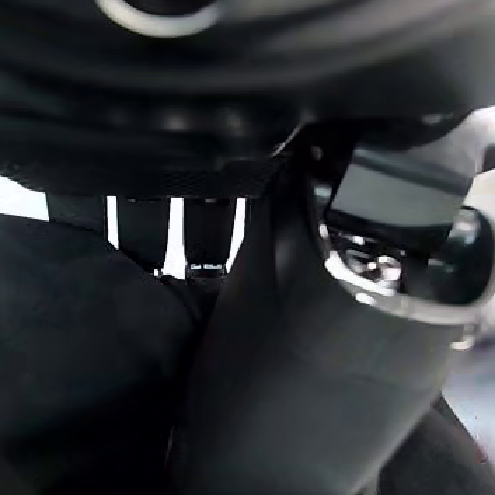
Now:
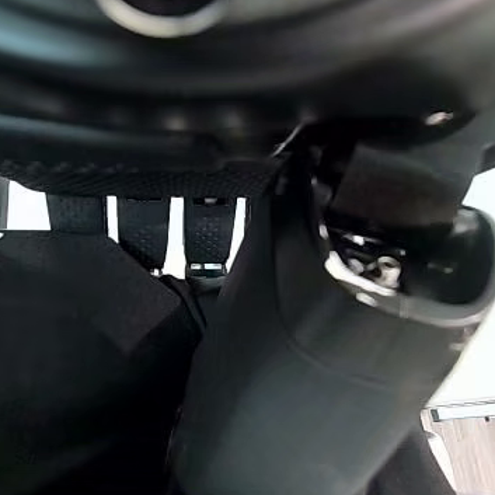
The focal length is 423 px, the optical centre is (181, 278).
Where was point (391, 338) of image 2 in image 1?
on the gripper
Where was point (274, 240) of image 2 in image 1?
on the gripper
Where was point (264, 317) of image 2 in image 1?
on the gripper
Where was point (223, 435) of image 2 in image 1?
on the gripper
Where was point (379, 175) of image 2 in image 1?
on the gripper
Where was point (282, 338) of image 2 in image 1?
on the gripper
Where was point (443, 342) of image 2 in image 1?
on the gripper
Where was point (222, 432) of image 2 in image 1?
on the gripper
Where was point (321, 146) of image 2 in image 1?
on the gripper
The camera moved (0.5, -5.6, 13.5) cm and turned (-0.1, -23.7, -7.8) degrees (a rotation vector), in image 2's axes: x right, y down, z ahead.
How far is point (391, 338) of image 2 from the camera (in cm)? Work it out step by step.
Match in image 1: it moves with the camera, so can't triangulate
Estimated depth ≈ 6.0 cm
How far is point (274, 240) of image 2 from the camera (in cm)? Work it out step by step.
Match in image 1: it moves with the camera, so can't triangulate
Estimated depth ≈ 6.9 cm
